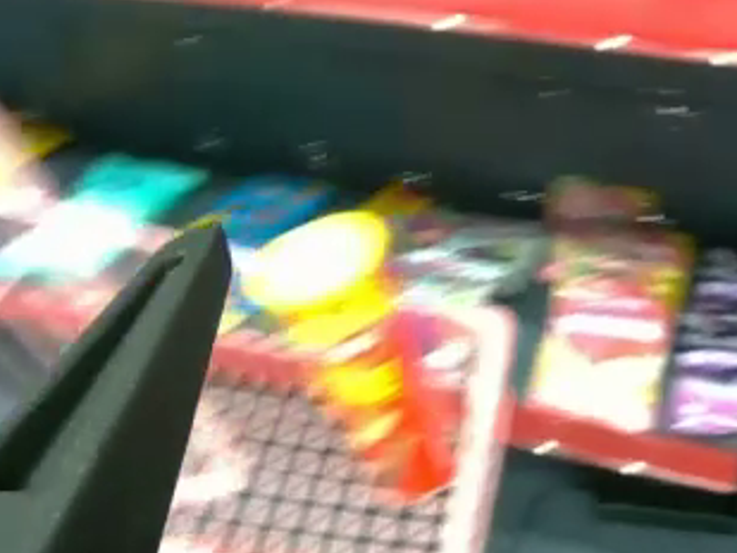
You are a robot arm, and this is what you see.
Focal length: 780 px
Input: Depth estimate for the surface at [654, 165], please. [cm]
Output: 84.1cm
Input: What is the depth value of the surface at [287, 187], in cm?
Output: 98.9cm
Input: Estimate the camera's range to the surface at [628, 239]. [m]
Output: 0.861m
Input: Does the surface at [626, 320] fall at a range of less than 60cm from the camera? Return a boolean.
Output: false
